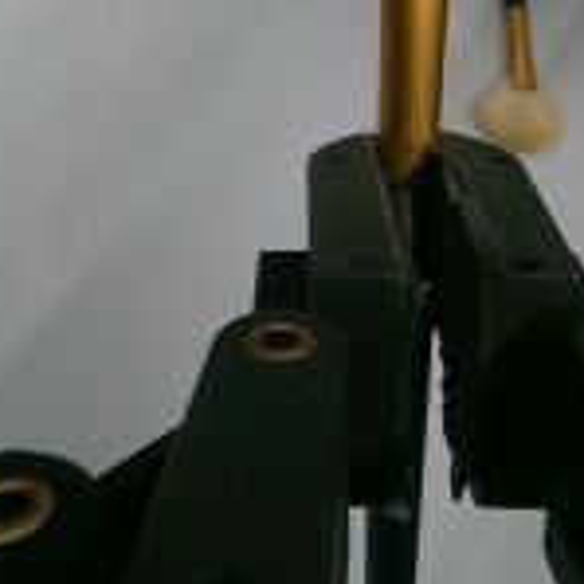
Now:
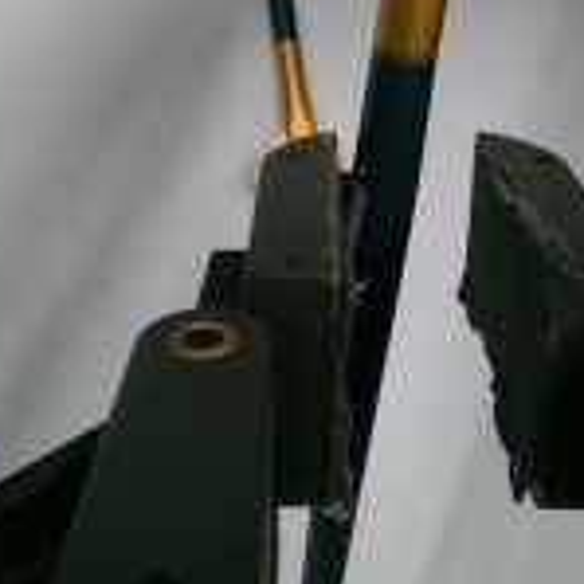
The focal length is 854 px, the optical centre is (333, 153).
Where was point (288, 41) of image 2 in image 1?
[517, 7]
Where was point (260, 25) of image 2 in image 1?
out of view
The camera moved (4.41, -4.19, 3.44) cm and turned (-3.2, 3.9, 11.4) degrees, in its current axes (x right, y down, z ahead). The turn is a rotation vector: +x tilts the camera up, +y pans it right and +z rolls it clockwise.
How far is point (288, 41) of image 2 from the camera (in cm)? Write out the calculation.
In image 1: (517, 7)
Lens distortion: small
Corrected for the turn = (517, 7) rotated by (3.2, -3.9, -11.4) degrees = (422, -68)
Parallax in x = 422 - 288 = 134 px
Pixels from centre = 422 - 333 = 89 px
Depth = (focal length × move right - pixels from centre × move ahead) / parallax = (854 × 4.41 - 89 × 3.44) / 134 = (3766.14 - 306.16) / 134 = 3459.98 / 134 = 25.8 cm
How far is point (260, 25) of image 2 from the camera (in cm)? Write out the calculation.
In image 1: out of view, so can't triangulate
Depth ≈ 26.7 cm
